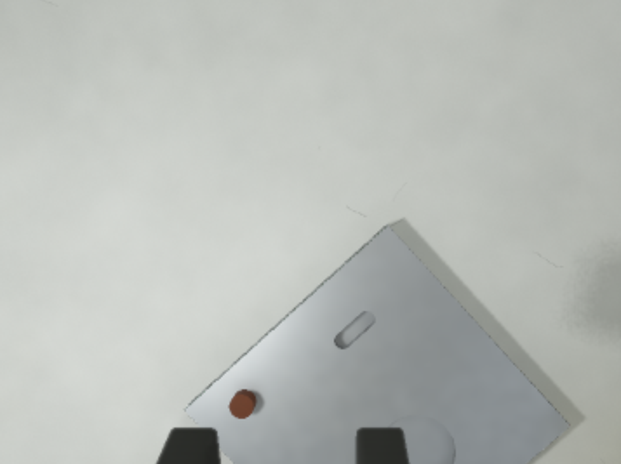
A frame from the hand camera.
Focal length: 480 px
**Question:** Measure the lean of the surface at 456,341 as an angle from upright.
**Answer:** about 90°

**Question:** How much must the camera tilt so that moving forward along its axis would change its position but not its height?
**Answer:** about 86°

